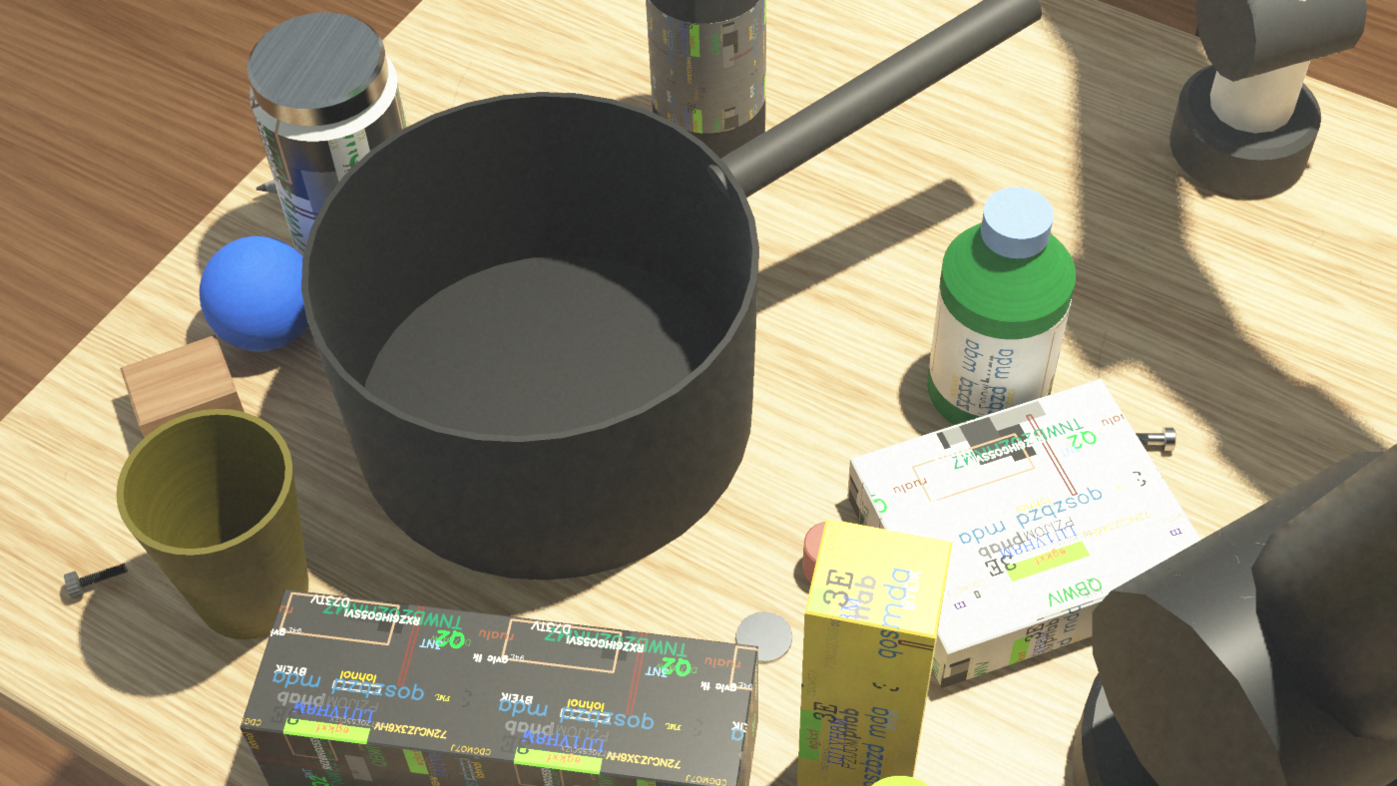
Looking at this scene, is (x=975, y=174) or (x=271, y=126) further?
(x=975, y=174)

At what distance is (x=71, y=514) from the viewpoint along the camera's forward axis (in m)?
0.86

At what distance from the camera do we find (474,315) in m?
0.92

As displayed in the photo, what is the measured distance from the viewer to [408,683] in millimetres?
729

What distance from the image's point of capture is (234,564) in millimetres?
757

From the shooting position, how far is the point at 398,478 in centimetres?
80.2

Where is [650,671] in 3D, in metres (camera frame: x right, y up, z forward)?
(-0.019, -0.111, 0.730)

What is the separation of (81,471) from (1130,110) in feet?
1.90

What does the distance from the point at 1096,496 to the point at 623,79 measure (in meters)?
0.38

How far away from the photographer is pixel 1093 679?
0.80m

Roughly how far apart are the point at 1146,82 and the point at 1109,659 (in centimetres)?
43.5

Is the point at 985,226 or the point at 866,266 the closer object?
the point at 985,226

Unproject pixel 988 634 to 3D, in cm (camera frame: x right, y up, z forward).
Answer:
(12.3, -10.2, 77.7)

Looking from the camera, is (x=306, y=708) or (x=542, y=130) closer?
(x=306, y=708)

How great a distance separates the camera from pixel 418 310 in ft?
3.04

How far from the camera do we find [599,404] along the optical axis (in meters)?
0.89

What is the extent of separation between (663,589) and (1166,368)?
274 millimetres

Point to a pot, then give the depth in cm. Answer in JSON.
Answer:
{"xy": [567, 310], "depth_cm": 92.4}

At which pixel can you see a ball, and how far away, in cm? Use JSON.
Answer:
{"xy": [254, 293], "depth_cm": 87.6}
